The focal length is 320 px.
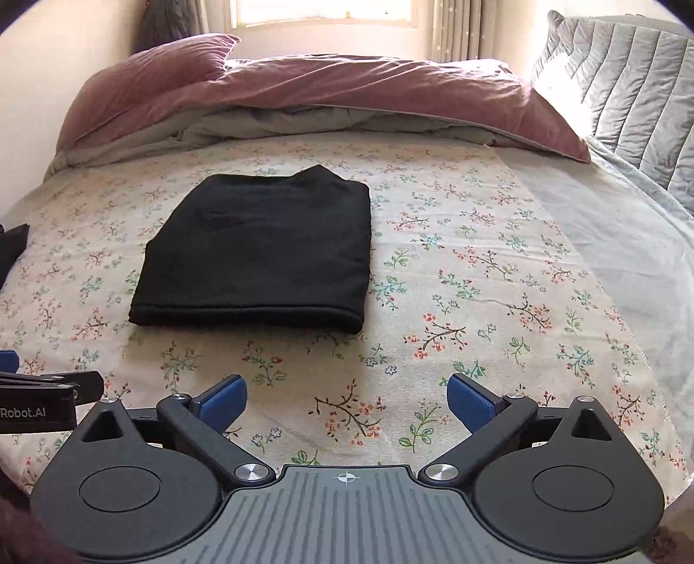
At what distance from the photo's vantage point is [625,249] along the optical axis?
1.354 ft

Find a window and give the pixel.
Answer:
[320, 10]

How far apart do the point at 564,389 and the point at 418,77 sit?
2.530 ft

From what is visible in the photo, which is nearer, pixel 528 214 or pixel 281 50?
pixel 528 214

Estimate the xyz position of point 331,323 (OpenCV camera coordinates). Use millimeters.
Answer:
(-15, 18, 266)

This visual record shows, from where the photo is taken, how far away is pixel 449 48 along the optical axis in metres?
1.718

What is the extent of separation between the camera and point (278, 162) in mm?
578

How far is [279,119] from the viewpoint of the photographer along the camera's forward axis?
68.8cm

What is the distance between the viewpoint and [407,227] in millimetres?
414

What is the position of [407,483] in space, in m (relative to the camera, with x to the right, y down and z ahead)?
(0.011, 0.035, 0.055)

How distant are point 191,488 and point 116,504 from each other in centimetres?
1.6

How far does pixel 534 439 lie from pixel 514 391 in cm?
18.4

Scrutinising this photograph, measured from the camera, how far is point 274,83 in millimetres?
655

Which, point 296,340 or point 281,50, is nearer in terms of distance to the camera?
point 296,340

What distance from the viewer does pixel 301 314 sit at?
9.98 inches

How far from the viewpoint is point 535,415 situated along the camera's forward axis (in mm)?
75

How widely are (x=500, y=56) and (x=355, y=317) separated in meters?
2.616

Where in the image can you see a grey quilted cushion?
[624,91]

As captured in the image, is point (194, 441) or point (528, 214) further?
point (528, 214)
